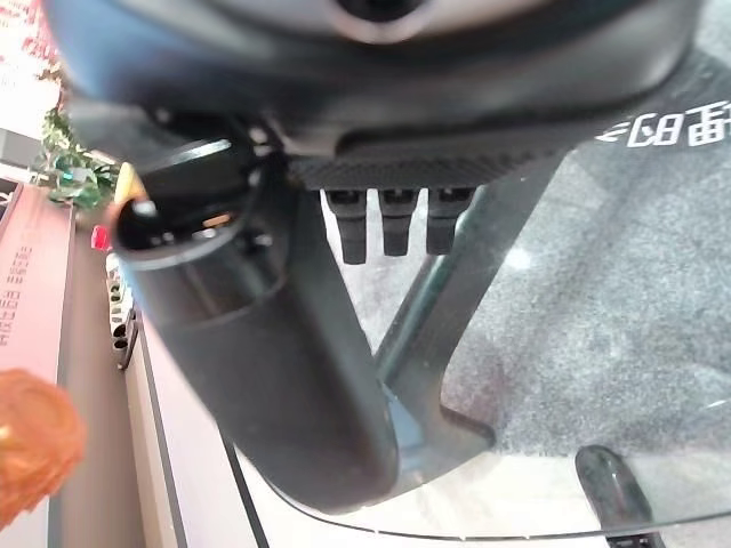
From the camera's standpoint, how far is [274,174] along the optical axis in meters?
0.06

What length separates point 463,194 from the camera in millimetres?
112

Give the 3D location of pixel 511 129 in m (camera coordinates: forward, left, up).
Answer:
(0.053, -0.022, 0.024)

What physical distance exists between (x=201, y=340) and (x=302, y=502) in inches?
2.36

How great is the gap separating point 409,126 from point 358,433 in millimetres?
66

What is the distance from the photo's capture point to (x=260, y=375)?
0.204ft

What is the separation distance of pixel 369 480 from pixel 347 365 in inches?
1.51

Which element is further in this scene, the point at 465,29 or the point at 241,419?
the point at 241,419

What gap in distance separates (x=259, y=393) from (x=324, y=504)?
49mm

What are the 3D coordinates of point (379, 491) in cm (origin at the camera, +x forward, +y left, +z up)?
(9.6, -0.4, -5.8)

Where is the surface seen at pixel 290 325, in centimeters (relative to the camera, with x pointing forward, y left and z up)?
(6.1, 1.3, -0.7)

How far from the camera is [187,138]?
4.9 centimetres

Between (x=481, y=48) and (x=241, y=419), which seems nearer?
(x=481, y=48)

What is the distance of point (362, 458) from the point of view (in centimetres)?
8.6

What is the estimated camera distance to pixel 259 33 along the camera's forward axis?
0.126 ft

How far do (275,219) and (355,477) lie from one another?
6.9cm

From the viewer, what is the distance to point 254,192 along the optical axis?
53 millimetres

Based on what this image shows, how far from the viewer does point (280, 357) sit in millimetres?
63

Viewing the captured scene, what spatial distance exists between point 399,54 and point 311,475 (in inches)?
3.38

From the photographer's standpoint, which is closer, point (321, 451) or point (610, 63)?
point (610, 63)

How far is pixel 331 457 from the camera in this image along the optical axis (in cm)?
8.0
